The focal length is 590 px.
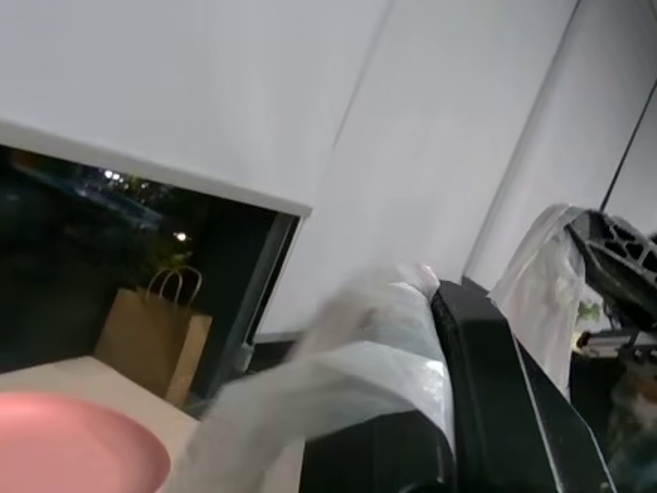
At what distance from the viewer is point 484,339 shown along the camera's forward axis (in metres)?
0.07

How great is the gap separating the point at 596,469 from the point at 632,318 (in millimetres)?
206

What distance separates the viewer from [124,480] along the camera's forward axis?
52.5 centimetres

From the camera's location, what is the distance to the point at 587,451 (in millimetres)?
60

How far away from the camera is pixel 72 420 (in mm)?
572

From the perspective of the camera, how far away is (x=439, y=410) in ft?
0.20

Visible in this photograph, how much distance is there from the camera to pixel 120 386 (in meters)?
0.75

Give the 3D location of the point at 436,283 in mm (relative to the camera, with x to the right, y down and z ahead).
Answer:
(17, 6, 94)

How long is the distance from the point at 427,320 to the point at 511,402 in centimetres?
1.9

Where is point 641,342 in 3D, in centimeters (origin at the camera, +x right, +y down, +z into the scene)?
(12.9, 4.0, 23.4)

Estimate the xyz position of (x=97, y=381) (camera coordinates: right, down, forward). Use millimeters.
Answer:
(-282, 166, 735)

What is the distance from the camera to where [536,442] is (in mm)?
59

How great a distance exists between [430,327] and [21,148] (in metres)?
0.86

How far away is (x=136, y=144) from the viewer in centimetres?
92.7

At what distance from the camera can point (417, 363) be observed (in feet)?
0.23
